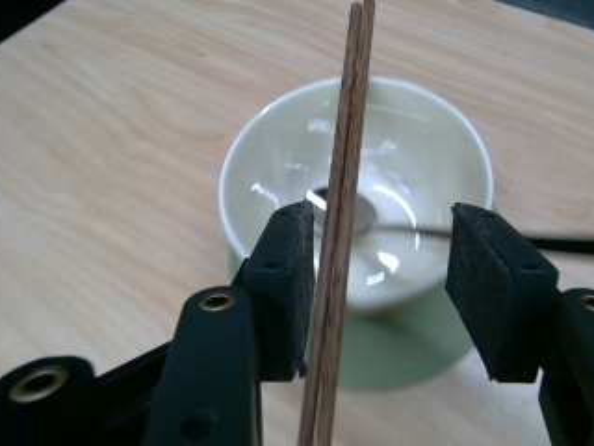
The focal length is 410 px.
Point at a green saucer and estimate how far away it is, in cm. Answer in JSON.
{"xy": [403, 342], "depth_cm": 20.6}
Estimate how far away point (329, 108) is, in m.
0.219
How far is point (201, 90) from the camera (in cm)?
31.5
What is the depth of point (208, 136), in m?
0.290
